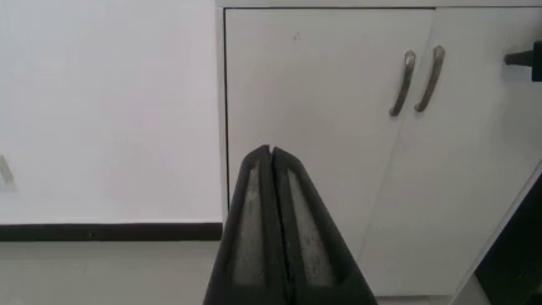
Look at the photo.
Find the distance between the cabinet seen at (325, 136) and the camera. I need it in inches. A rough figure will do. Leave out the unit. 27
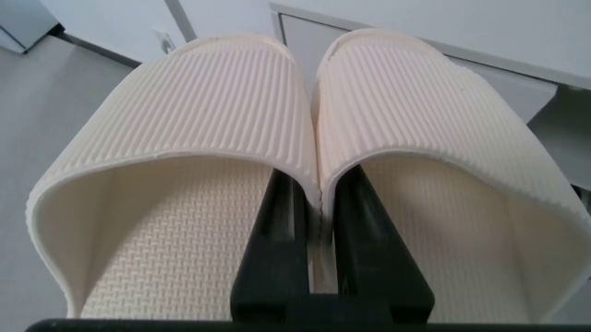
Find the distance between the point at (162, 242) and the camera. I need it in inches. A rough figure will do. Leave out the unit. 5
